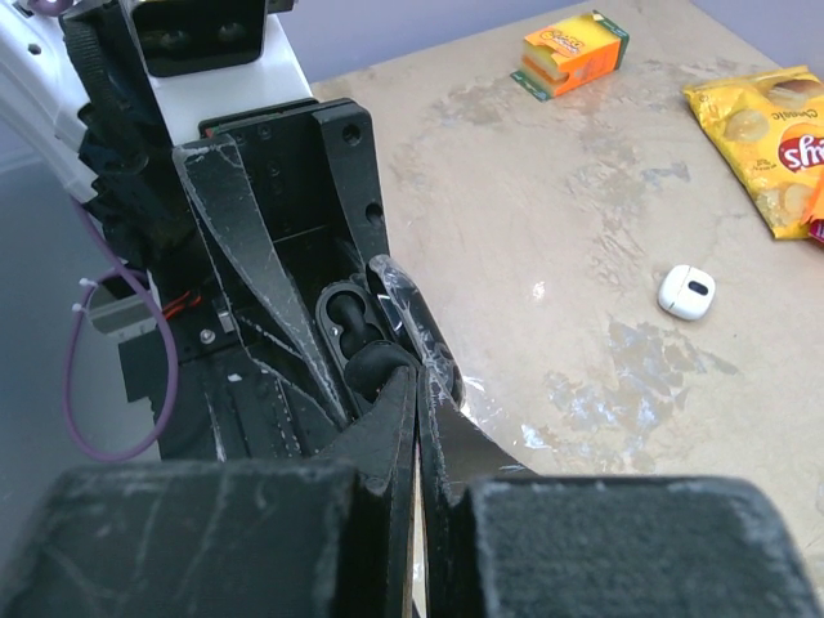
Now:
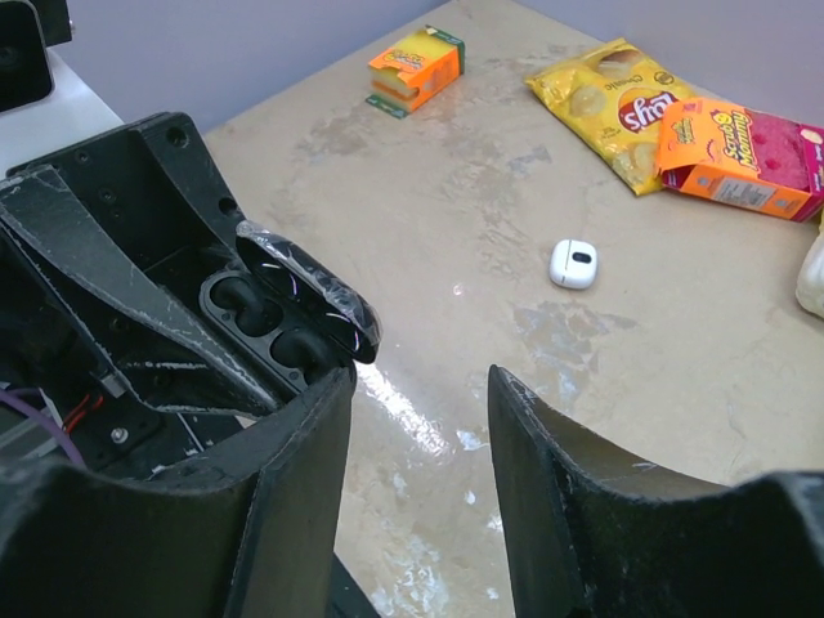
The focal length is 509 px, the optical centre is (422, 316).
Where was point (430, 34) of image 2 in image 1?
[596, 20]
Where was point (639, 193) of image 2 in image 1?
[778, 236]
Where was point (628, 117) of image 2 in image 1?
[789, 153]
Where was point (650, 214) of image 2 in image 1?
[785, 261]
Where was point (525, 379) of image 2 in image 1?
[605, 394]
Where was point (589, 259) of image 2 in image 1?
[705, 291]
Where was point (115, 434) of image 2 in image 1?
[203, 334]
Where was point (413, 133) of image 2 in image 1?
[551, 118]
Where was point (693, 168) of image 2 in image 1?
out of view
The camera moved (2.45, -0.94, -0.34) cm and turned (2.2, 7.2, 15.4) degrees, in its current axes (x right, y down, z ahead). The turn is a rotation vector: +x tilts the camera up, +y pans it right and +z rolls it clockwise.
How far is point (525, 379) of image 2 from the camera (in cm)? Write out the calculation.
Match in image 1: (605, 394)
Lens distortion: small
With the camera's turn undone = (605, 394) rotated by (-2.2, -7.2, -15.4) degrees = (553, 369)
Parallax in x = 553 - 525 = 28 px
Pixels from centre = 553 - 422 = 131 px
Depth = (focal length × move right - pixels from centre × move ahead) / parallax = (509 × 2.45 - 131 × (-0.34)) / 28 = (1247.05 - (-44.54)) / 28 = 1291.59 / 28 = 46.1 cm
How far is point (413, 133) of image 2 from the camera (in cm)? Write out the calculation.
Match in image 1: (551, 118)
Lens distortion: small
With the camera's turn undone = (551, 118) rotated by (-2.2, -7.2, -15.4) degrees = (432, 125)
Parallax in x = 432 - 413 = 19 px
Pixels from centre = 432 - 422 = 10 px
Depth = (focal length × move right - pixels from centre × move ahead) / parallax = (509 × 2.45 - 10 × (-0.34)) / 19 = (1247.05 - (-3.4)) / 19 = 1250.45 / 19 = 65.8 cm
